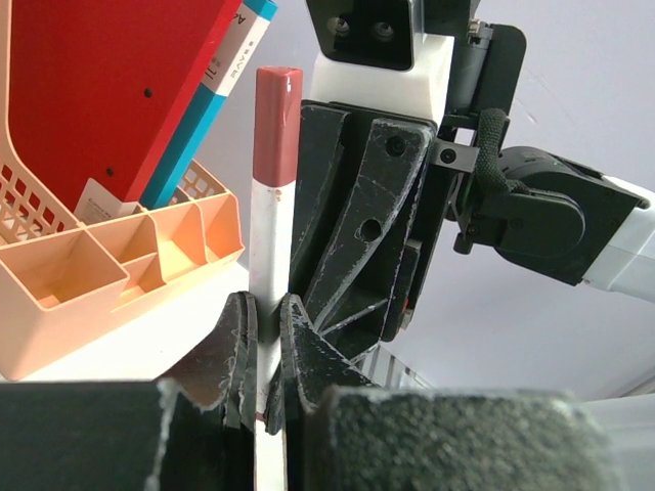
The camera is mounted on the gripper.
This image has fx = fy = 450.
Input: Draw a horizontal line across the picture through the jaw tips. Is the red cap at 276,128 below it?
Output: No.
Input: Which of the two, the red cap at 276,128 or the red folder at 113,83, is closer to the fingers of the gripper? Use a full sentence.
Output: Looking at the red cap at 276,128 and the red folder at 113,83, the one closer to the robot's fingers is the red cap.
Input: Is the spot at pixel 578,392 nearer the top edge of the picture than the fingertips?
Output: No.
